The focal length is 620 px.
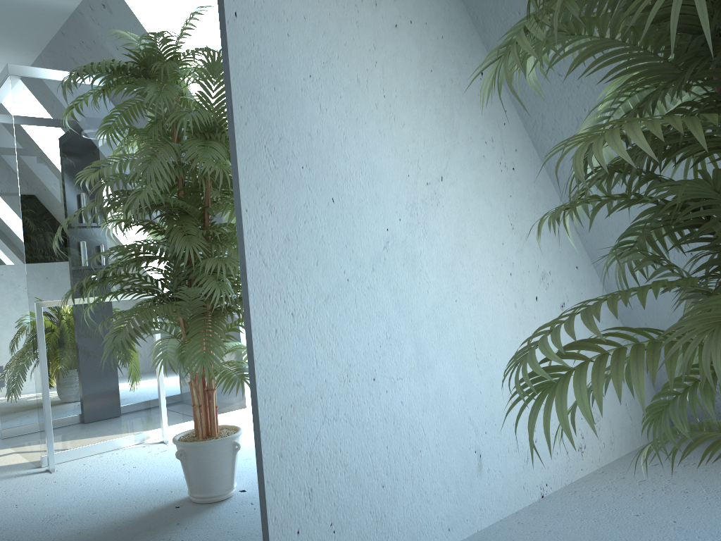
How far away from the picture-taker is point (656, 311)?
256 cm

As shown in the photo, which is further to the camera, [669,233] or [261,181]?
[261,181]

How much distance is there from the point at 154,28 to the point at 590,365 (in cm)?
202

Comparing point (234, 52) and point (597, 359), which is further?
point (234, 52)

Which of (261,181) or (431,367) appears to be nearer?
(261,181)

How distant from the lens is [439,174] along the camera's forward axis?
6.59 ft

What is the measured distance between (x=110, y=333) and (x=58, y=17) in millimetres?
670

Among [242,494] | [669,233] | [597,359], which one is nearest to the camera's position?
[597,359]

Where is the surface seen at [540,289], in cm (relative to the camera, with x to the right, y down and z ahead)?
(67, 7, 234)

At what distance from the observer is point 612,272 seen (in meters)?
2.55

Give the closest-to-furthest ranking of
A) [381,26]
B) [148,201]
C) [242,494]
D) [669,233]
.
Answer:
[669,233] → [148,201] → [242,494] → [381,26]

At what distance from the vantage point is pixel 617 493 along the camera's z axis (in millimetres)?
2253

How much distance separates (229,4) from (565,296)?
1.63 metres

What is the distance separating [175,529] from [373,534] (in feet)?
1.94

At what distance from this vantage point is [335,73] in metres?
1.75

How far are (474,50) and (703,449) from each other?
75.5 inches

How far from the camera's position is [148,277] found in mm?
1393

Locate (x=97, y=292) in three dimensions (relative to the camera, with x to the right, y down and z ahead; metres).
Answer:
(-0.56, 0.05, 1.32)

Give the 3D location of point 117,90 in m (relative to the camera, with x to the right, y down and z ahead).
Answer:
(-0.53, -0.40, 1.37)

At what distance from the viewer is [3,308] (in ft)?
3.96

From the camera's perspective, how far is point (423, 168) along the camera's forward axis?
196 centimetres

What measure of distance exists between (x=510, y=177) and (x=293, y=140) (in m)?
0.94

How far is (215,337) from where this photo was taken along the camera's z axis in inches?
58.7
